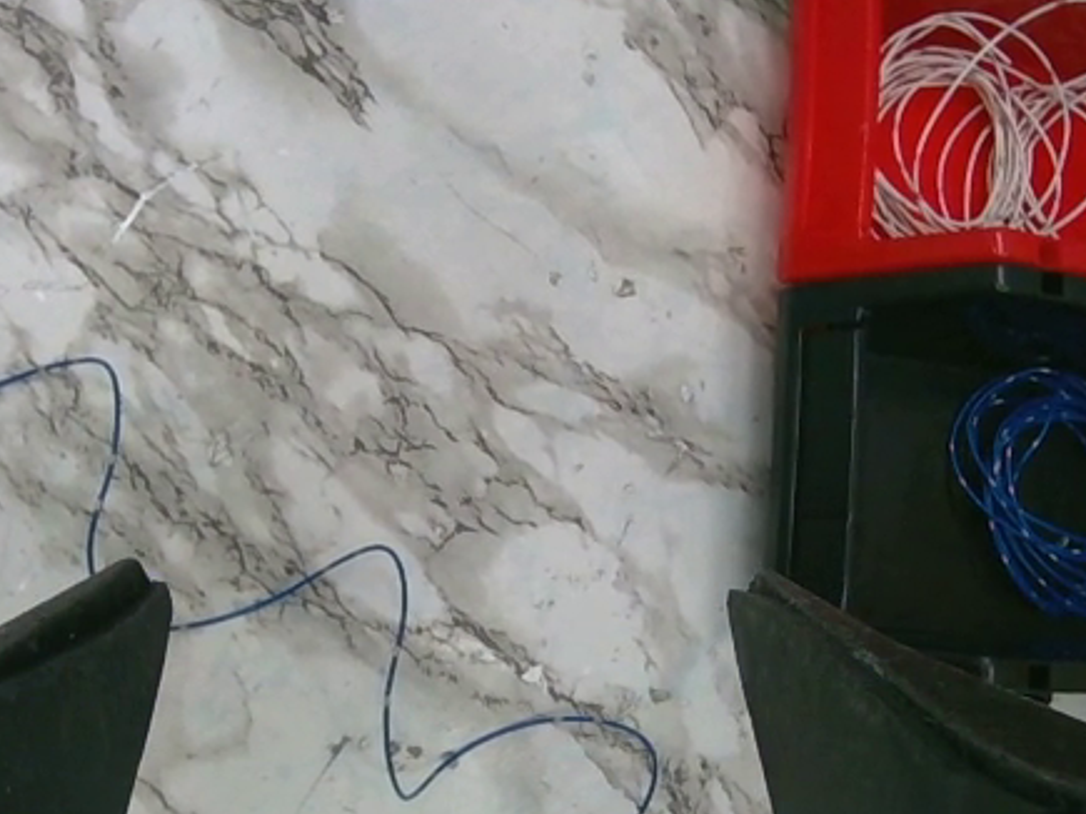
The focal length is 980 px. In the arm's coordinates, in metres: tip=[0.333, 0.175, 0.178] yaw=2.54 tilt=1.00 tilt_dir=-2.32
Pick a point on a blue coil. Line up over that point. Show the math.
Blue coil: pixel (1069, 573)
Going straight down, the gripper lands at: (349, 593)
Offset right in the image ≈ 0.254 m
Offset up in the image ≈ 0.002 m
Image right, in the arm's axes = (cos(yaw), sin(yaw)) = (cos(2.54), sin(2.54)) = (-0.824, 0.566)
Image up, in the arm's axes = (-sin(yaw), cos(yaw)) = (-0.566, -0.824)
Move = offset right × image right + offset up × image up = 0.254 × (-0.824, 0.566) + 0.002 × (-0.566, -0.824) = (-0.210, 0.142) m
Goal = tip + move = (0.333, 0.175) + (-0.210, 0.142) = (0.123, 0.317) m
Length of the move = √((-0.210)² + 0.142²) = 0.254 m
Lined up to begin with (within 0.02 m)? 0.254 ≥ 0.02, so no
